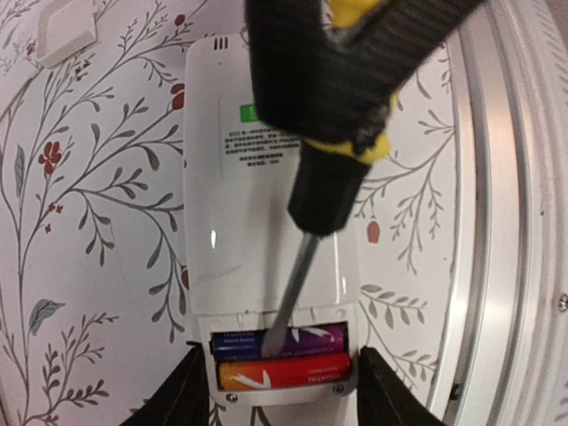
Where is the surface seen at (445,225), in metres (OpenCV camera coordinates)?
(0.068, 0.007, 0.114)

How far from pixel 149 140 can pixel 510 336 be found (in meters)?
0.185

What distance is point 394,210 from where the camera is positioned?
114 millimetres

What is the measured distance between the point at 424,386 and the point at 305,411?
5.0cm

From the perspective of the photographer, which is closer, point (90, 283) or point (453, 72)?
point (90, 283)

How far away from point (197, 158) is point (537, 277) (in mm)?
163

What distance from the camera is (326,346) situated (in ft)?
0.296

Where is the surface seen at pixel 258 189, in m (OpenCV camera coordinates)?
(-0.007, -0.006, 0.094)

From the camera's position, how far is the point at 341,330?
0.091 meters

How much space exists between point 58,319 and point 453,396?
0.174m

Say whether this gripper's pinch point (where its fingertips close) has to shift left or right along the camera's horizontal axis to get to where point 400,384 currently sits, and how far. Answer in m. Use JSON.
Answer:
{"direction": "right", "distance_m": 0.031}

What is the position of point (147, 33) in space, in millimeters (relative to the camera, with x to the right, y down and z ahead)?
(-68, -89, 125)

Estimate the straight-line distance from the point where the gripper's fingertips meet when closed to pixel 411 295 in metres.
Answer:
0.055

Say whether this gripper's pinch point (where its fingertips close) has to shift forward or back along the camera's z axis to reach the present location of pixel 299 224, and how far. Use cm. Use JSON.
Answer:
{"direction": "back", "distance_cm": 3.3}

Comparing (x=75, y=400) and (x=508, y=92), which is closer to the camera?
(x=75, y=400)

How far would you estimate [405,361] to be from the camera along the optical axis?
0.338 ft

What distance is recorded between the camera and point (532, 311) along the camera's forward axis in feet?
0.353

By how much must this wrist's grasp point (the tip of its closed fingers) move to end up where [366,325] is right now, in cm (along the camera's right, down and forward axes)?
(3.1, -0.8, 1.2)

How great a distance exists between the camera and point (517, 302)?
0.109 m

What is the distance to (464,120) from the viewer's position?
0.124 m

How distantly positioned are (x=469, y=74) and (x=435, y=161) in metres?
0.062

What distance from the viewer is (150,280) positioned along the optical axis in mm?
105

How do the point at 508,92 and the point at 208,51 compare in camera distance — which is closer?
the point at 208,51

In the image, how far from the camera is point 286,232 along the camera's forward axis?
0.092 m

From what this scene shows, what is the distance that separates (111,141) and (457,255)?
15.5cm
